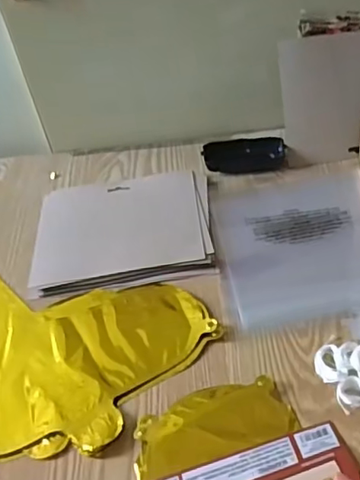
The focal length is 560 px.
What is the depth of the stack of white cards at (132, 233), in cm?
66.3
